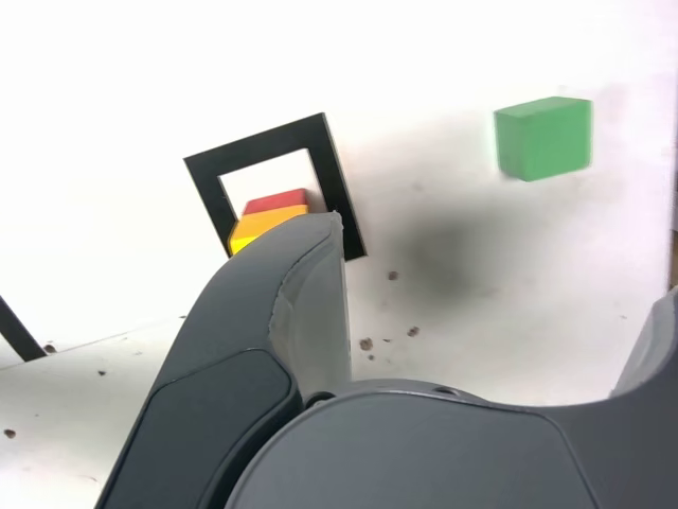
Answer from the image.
lens-to-point column 621, row 344 distance (m) ... 0.357
point column 96, row 95 ↔ point column 645, row 232 distance (m) ... 0.398
camera-to-point column 645, row 232 distance (m) ... 0.314
point column 150, row 378 compared to point column 406, row 83, nearer ... point column 406, row 83
farther from camera (point column 648, row 167 vs point column 96, row 95) ... point column 648, row 167
